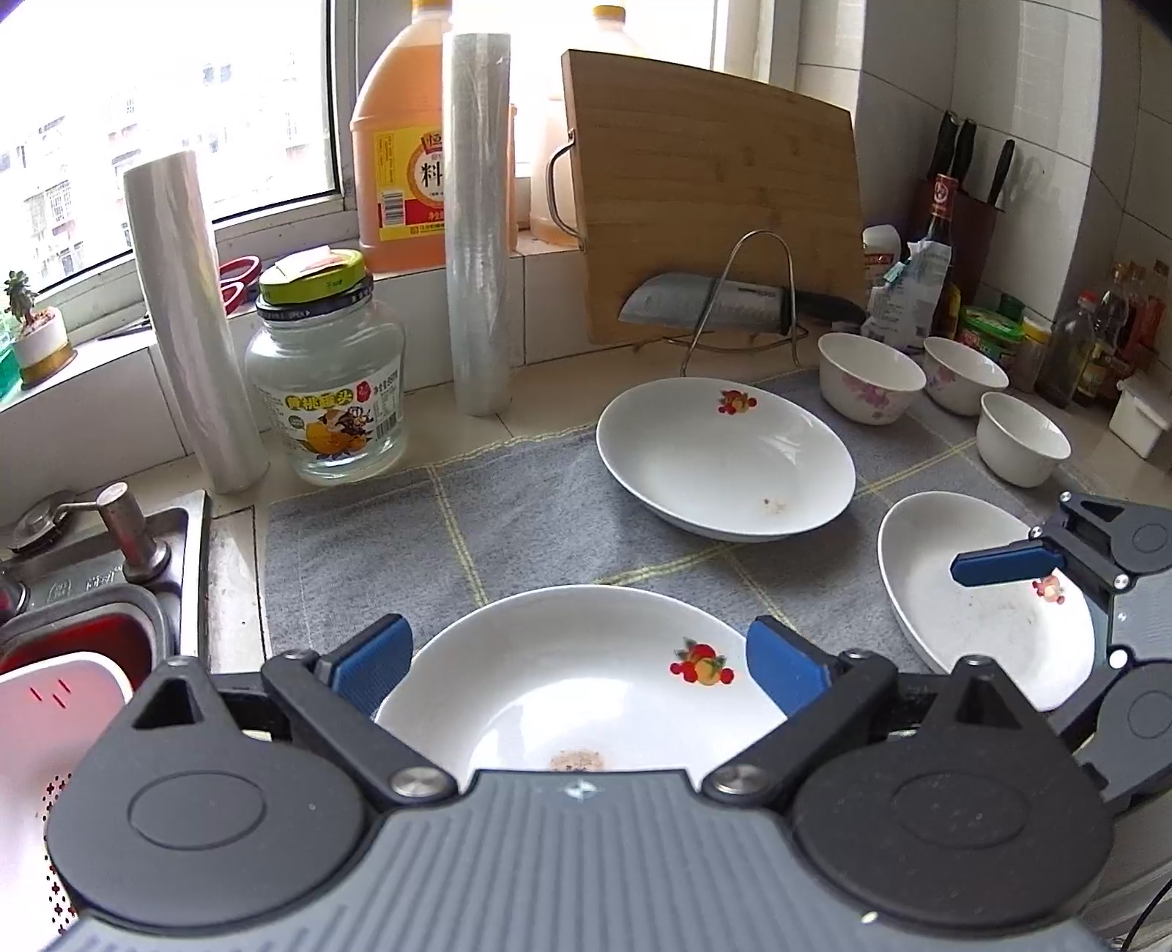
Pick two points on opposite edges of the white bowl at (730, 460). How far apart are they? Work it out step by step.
Physical size ≈ 17.7 cm
Edges: (599, 418), (849, 501)
Size in pixels = √((849 - 599)² + (501 - 418)²) = 263 px
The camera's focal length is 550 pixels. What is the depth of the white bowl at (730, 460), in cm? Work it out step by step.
Distance = focal length · physical size / size in pixels = 550 · 17.7 / 263 = 37.0 cm
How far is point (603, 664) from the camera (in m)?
0.251
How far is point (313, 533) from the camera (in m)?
0.321
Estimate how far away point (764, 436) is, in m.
0.408
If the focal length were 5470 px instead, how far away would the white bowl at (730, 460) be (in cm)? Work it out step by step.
Distance = focal length · physical size / size in pixels = 5470 · 17.7 / 263 = 368.1 cm
